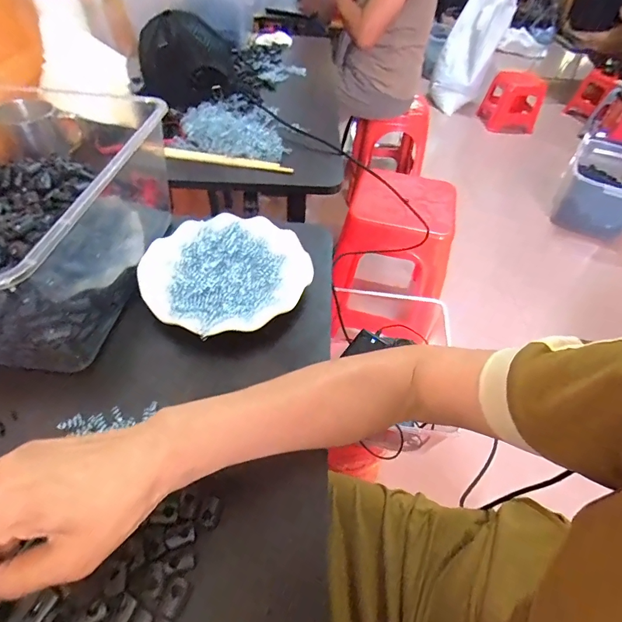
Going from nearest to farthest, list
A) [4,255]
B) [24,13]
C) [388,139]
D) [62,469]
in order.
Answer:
[62,469] < [4,255] < [24,13] < [388,139]

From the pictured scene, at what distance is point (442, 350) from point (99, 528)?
0.273 m

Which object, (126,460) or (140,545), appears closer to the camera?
(126,460)

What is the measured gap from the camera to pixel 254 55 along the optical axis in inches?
37.25

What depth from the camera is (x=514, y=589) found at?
347mm

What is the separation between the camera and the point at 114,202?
455 mm

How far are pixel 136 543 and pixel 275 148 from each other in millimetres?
579

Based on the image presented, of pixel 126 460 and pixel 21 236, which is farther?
pixel 21 236

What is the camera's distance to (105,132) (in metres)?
0.627

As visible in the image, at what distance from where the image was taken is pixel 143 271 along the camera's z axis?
1.379 feet

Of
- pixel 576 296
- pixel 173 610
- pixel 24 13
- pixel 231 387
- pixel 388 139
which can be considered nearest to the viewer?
pixel 173 610

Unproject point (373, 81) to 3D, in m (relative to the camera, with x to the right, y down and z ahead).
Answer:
(0.230, -0.851, 1.408)

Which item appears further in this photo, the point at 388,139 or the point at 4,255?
the point at 388,139

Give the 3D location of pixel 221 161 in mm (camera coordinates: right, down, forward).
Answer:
(-148, -246, 625)

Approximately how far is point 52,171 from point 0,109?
18.0 centimetres

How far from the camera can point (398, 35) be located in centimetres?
132.3

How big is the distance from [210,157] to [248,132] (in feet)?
0.273

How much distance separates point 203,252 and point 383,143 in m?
1.945

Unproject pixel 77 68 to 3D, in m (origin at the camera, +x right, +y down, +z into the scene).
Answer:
(-0.378, -0.392, 0.615)

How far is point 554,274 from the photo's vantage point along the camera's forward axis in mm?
1609

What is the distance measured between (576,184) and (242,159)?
5.292ft

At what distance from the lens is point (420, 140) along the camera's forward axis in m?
1.709

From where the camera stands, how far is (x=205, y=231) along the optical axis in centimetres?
46.4
